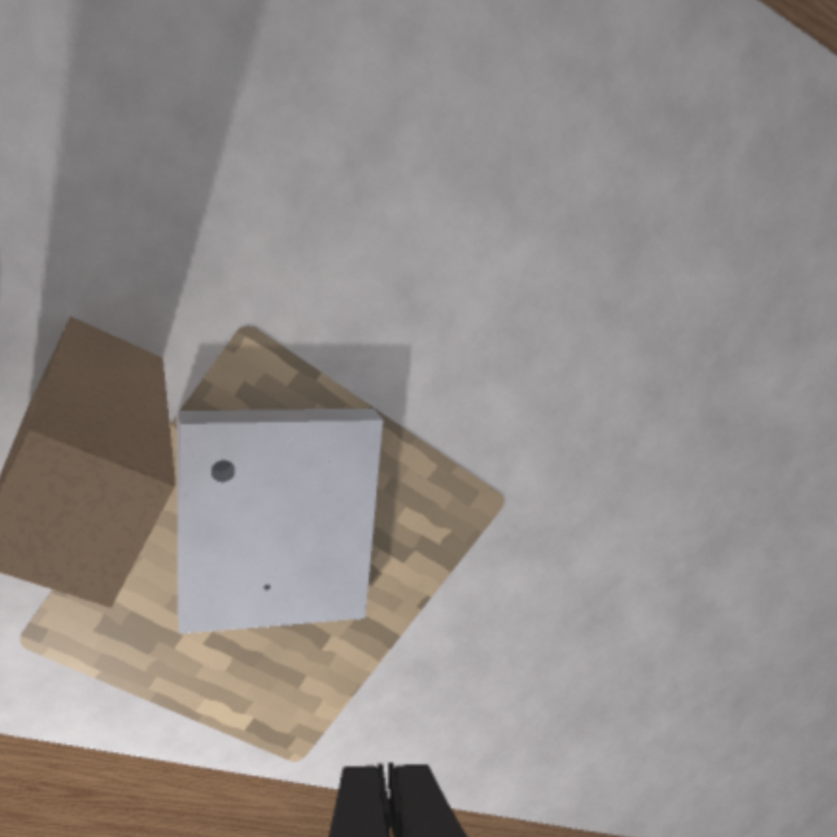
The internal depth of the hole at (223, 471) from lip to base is 21 millimeters.
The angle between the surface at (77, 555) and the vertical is 90 deg.
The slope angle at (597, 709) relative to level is 0 deg.
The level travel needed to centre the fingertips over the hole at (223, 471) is 116 millimeters.
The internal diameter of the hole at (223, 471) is 18 millimeters.
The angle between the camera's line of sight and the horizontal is 62 deg.
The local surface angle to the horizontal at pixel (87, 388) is 90 deg.
